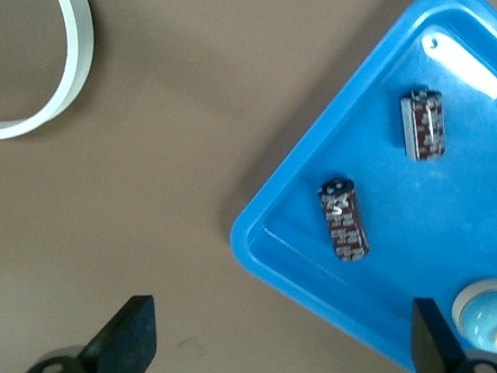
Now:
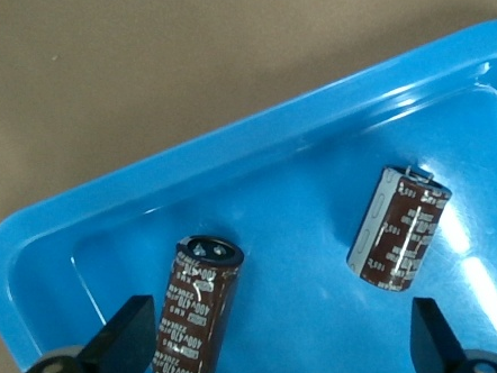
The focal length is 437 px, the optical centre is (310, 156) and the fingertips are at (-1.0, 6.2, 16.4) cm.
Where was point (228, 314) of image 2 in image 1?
[361, 212]
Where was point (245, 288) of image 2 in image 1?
[362, 196]
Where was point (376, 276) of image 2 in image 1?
[424, 155]
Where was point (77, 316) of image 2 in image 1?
[286, 255]
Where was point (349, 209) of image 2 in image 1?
[393, 128]
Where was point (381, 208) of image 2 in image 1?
[409, 121]
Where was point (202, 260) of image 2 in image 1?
[335, 193]
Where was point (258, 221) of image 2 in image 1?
[349, 160]
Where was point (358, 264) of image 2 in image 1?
[412, 154]
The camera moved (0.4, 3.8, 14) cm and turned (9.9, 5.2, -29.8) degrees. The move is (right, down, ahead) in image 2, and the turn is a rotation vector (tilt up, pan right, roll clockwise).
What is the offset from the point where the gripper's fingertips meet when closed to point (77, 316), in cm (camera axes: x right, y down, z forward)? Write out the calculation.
Match in image 1: (286, 255)
Lens distortion: small
Corrected for the turn = (286, 255) rotated by (-9.9, -5.2, 29.8) degrees = (176, 299)
Shift in x = 176 - 77 = 99 px
Pixels from centre = 176 - 310 = -134 px
Depth = (focal length · move right - pixels from centre · move ahead) / shift = (437 · 0.4 - (-134) · 14) / 99 = (174.8 - (-1876)) / 99 = 2050.8 / 99 = 20.7 cm
Right of the camera = (x - centre x) · depth / focal length = (77 - 310) · 20.7 / 437 = -11.0 cm
Down from the camera = (y - centre y) · depth / focal length = (316 - 156) · 20.7 / 437 = 7.6 cm
From the fingertips = (right, down, depth) - fingertips = (-11.0, 7.6, 20.7) - (-1.0, 6.2, 16.4) = (-10.0, 1.4, 4.3) cm
Would closing now pinch that exact spot? no
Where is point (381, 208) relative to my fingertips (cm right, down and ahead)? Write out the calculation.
Match in image 1: (409, 121)
Lens distortion: small
Corrected for the turn = (409, 121) rotated by (-9.9, -5.2, 29.8) degrees = (356, 237)
Shift in y = 237 - 208 = 29 px
Pixels from centre = 237 - 156 = 81 px
Depth = (focal length · move down - pixels from centre · move ahead) / shift = (437 · 3.8 - 81 · 14) / 29 = (1660.6 - 1134) / 29 = 526.6 / 29 = 18.2 cm
Right of the camera = (x - centre x) · depth / focal length = (381 - 310) · 18.2 / 437 = 3.0 cm
Down from the camera = (y - centre y) · depth / focal length = (208 - 156) · 18.2 / 437 = 2.2 cm
From the fingertips = (right, down, depth) - fingertips = (3.0, 2.2, 18.2) - (-1.0, 6.2, 16.4) = (4.0, -4.0, 1.8) cm
Would closing now pinch that exact spot? no
